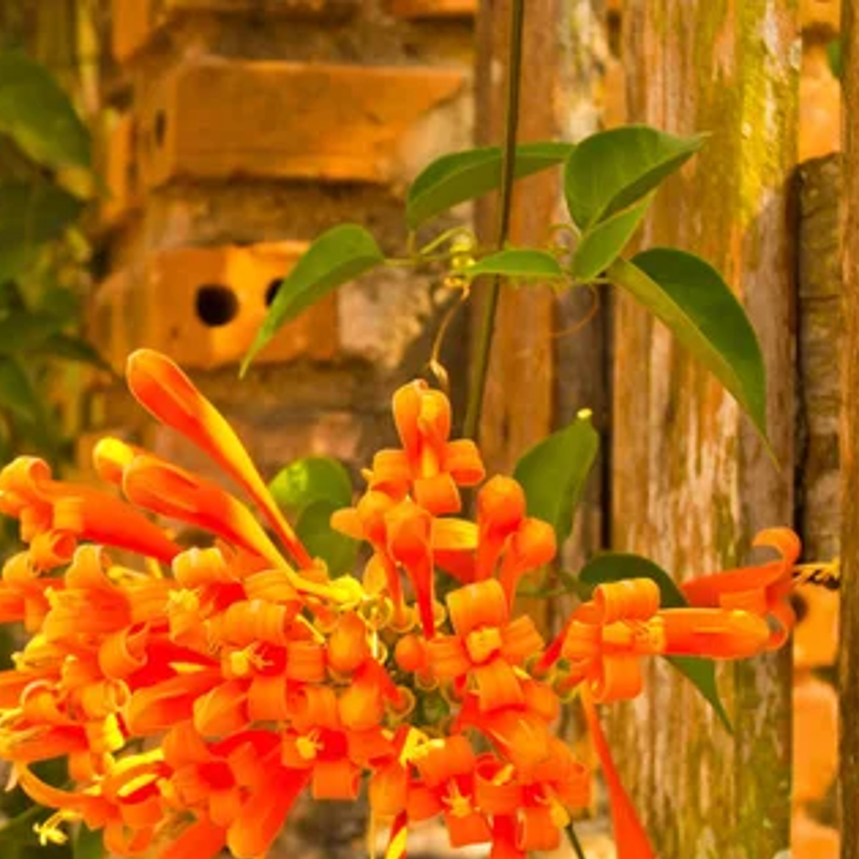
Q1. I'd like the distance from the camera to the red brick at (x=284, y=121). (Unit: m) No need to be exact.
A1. About 0.89m.

